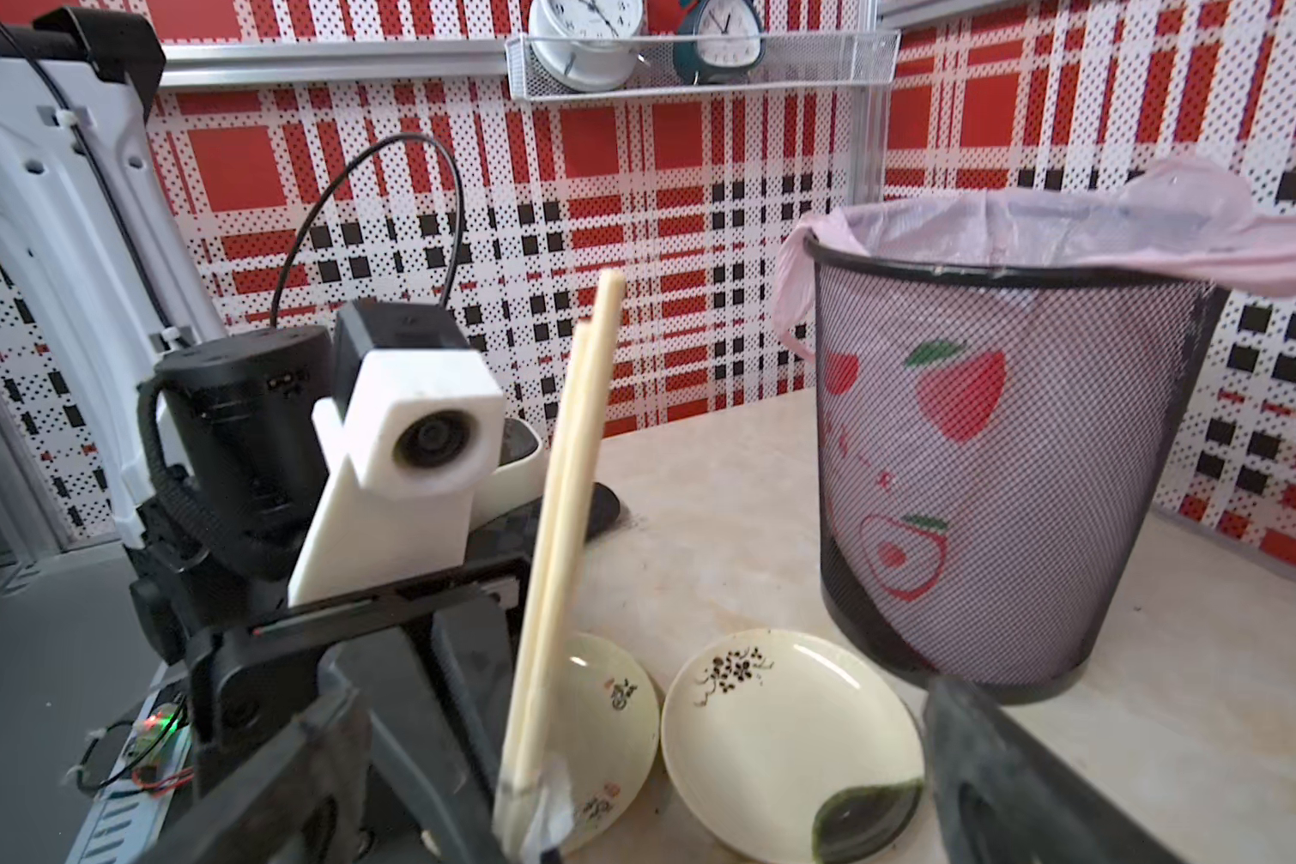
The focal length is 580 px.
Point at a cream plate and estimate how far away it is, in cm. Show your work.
Position in the image: (790, 737)
Endpoints: (711, 830), (872, 669)
Span in the image = √((872 − 711)² + (830 − 669)²) = 228 px
Physical span ≈ 14.5 cm
Distance from the camera = focal length × physical span / span in the image = 580 × 14.5 / 228 = 36.9 cm
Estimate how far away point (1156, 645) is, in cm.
41.4
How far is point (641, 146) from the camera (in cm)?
71.4
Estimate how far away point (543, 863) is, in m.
0.126
